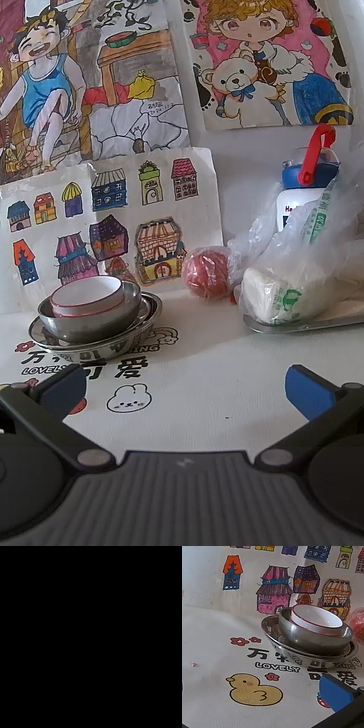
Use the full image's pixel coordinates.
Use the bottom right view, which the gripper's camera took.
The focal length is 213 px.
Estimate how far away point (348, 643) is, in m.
0.307
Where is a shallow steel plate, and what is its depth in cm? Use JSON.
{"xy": [305, 656], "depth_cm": 28.0}
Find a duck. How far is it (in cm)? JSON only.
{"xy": [255, 690], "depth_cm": 24.9}
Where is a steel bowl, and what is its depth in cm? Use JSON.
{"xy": [313, 637], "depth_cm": 29.1}
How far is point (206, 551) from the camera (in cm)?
44.7
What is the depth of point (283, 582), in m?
0.453
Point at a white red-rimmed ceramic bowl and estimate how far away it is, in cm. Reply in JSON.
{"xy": [316, 620], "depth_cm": 32.3}
